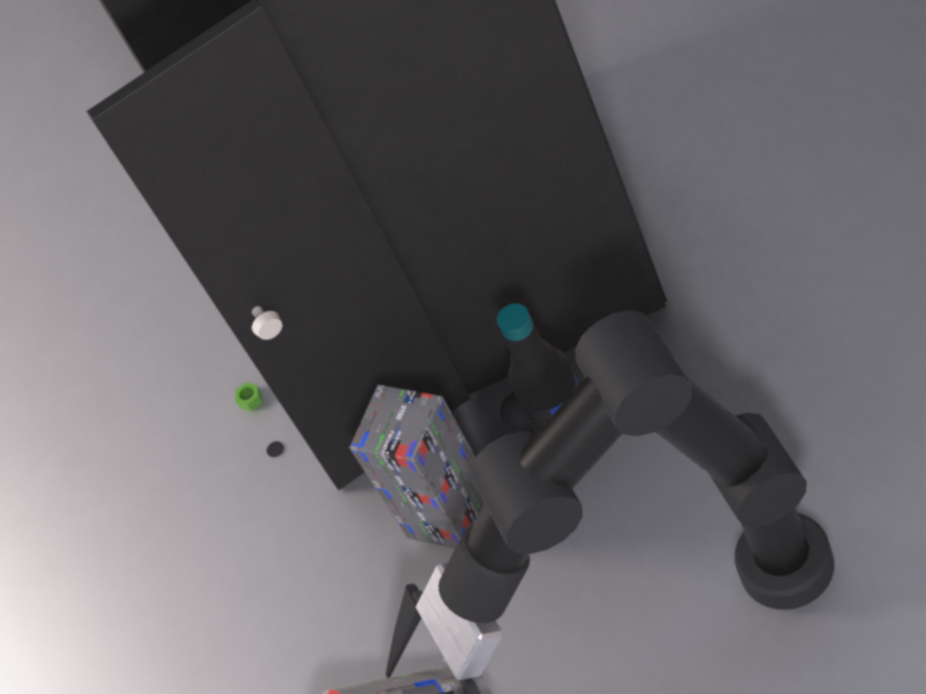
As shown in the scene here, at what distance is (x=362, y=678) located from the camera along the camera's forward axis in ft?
6.86

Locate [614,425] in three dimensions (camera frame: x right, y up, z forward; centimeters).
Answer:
(11.9, -6.2, 168.6)

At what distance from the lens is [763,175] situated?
229.2 centimetres

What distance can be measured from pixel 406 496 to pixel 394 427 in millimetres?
87

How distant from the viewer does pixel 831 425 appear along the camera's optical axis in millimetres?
2096

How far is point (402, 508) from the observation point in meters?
2.10

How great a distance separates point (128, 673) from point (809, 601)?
68.8 centimetres

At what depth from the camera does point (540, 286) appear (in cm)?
214.8

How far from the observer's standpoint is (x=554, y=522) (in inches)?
68.29

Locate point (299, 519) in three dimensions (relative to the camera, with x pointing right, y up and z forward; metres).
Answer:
(-0.168, -0.177, 2.217)

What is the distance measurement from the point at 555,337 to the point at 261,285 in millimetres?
375

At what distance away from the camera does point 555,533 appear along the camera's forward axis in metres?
1.75

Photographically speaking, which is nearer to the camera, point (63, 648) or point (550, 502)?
point (550, 502)

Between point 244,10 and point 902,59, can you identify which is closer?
point 244,10

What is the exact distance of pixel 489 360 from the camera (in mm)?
2211

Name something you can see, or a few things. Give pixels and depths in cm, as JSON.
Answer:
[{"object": "nut", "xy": [246, 391], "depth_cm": 232.4}]

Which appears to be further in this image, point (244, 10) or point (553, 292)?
point (553, 292)

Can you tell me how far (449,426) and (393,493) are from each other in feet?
0.29
